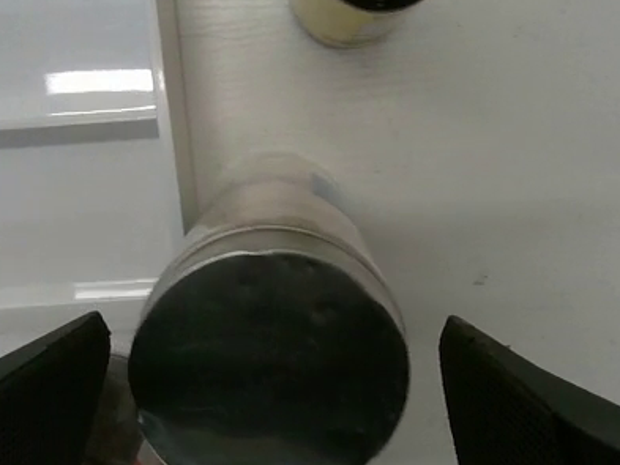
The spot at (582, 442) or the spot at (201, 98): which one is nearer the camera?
spot at (582, 442)
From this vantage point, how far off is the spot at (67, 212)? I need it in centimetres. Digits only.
26
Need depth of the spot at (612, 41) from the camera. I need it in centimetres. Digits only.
25
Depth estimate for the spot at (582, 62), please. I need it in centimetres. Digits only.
26
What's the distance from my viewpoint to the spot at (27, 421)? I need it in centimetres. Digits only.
10
